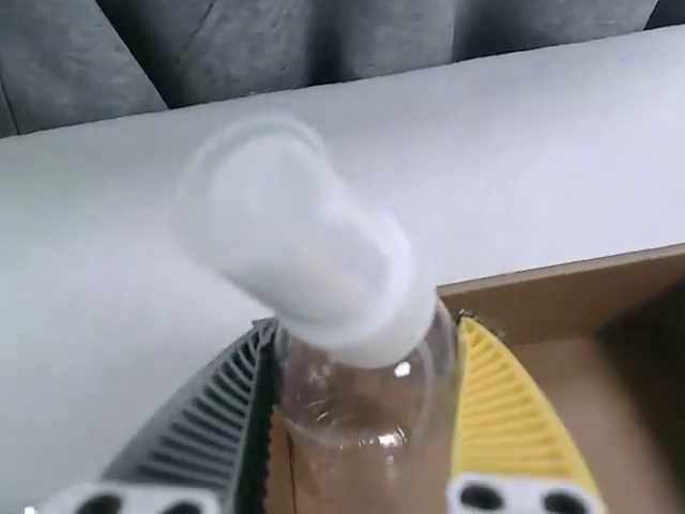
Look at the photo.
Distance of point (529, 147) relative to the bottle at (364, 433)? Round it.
They're about 21 centimeters apart.
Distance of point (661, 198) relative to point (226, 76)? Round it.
They're about 24 centimeters apart.
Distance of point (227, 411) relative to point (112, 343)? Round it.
They're about 13 centimeters apart.
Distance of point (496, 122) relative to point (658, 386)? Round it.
They're about 16 centimeters apart.
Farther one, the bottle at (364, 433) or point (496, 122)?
Point (496, 122) sits farther back.
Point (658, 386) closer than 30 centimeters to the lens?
Yes
